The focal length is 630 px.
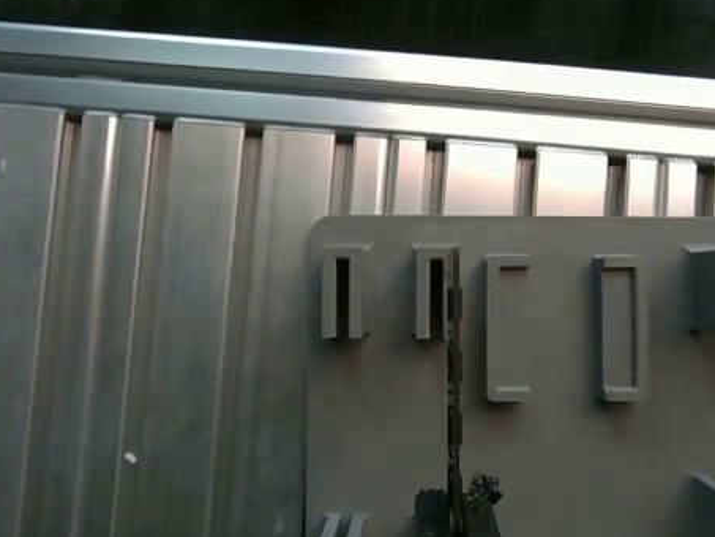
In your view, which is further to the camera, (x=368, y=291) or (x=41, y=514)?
(x=41, y=514)

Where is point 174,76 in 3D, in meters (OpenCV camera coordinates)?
(-0.080, -0.085, 0.280)

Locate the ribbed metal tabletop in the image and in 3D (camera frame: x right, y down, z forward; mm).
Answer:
(114, 386), at (-102, 49, 273)

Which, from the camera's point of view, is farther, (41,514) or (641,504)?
(41,514)

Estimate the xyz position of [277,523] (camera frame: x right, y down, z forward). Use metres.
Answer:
(-0.033, 0.107, 0.267)

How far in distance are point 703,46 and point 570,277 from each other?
3.340 feet

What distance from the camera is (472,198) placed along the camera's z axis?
0.264 metres

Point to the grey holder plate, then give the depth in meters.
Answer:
[586, 480], 0.252 meters

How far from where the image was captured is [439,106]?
0.272m

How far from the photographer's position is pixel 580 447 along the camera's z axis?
0.828ft

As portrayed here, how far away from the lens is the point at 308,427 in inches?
10.33

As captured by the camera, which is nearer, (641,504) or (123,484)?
(641,504)

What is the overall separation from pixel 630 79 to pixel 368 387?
174mm

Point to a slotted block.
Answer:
(436, 294)

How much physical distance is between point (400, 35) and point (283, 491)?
3.117 feet

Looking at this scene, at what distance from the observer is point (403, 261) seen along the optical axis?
0.851ft

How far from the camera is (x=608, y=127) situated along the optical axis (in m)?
0.261

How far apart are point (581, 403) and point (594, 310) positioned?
0.127 feet

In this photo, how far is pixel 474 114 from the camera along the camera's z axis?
0.869 feet

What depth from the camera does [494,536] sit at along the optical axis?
12.9cm
